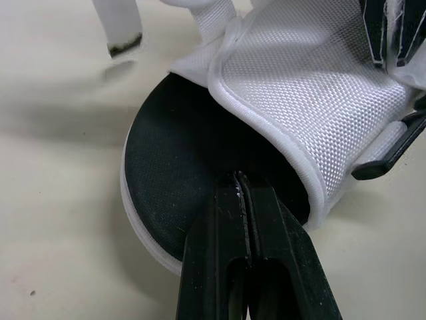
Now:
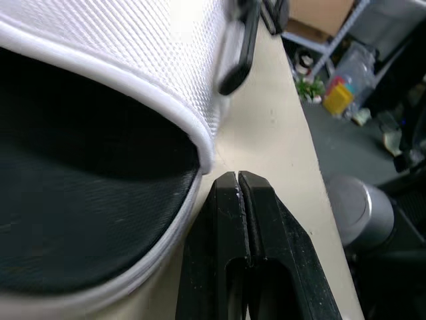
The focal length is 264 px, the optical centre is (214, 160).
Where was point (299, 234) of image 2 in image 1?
on the gripper
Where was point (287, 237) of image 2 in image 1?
on the gripper
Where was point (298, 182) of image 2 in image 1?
out of view
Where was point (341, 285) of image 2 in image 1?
out of view
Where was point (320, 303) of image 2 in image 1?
on the gripper
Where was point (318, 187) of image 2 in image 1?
out of view
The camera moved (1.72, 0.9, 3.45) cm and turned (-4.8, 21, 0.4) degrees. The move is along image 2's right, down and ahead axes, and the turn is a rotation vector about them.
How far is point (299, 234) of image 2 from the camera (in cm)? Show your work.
Match in image 1: it moves with the camera, so can't triangulate
Depth ≈ 6.5 cm
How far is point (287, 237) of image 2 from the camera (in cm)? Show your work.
Match in image 1: it moves with the camera, so can't triangulate
Depth ≈ 6.2 cm
